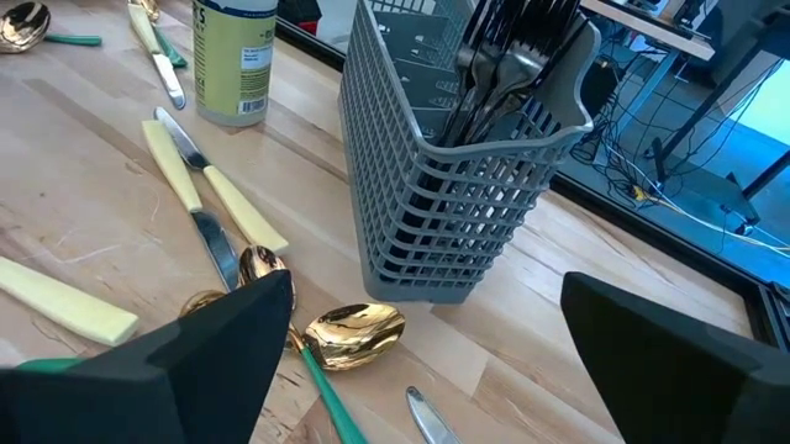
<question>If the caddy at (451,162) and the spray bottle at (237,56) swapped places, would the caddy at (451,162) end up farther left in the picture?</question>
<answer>Yes</answer>
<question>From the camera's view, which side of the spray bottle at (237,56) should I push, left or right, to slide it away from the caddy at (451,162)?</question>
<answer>Right</answer>
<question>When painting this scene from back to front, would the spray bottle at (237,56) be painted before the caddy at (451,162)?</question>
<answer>Yes</answer>
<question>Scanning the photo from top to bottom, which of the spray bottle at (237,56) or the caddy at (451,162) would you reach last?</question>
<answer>The caddy</answer>
